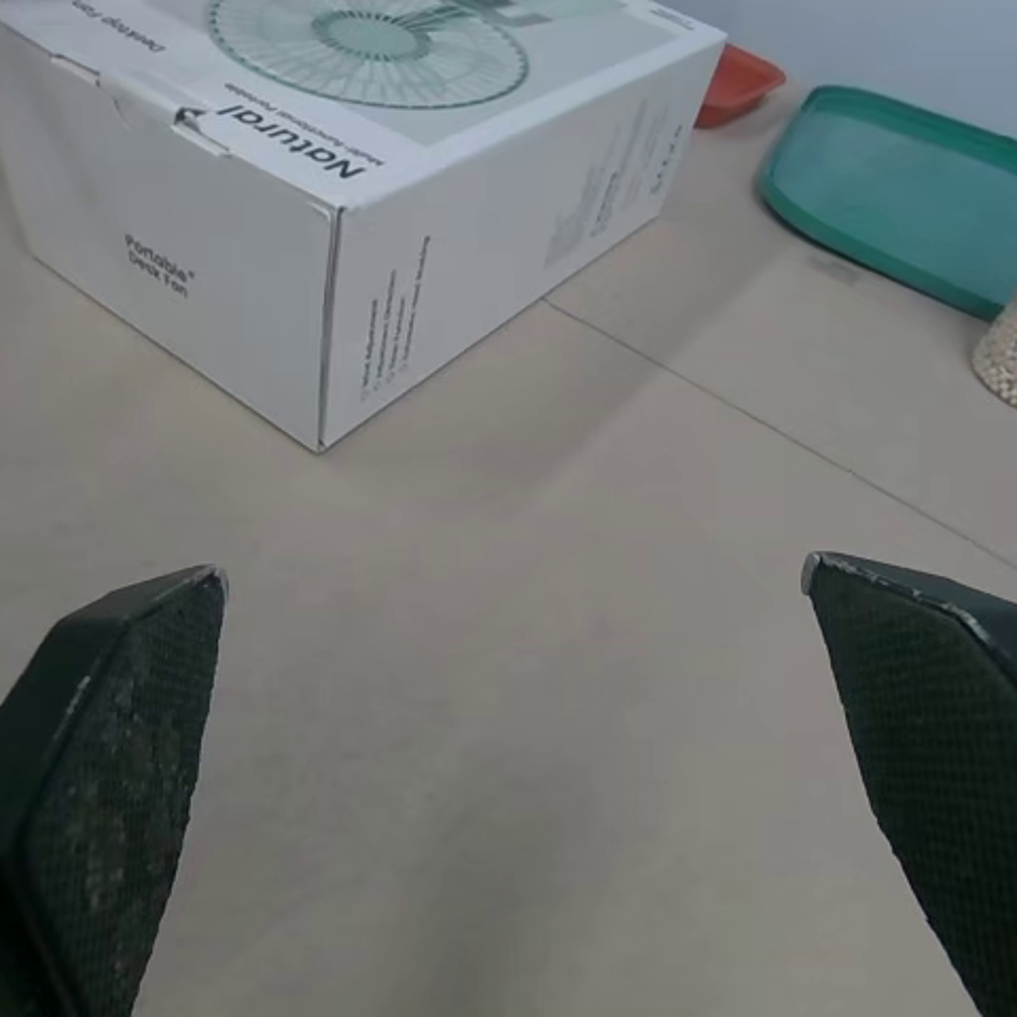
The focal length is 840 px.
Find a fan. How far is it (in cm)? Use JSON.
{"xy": [407, 54], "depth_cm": 28.5}
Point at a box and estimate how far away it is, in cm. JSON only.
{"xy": [316, 191], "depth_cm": 21.7}
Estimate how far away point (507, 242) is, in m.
0.30
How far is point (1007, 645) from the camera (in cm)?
6.7
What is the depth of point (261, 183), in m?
0.23
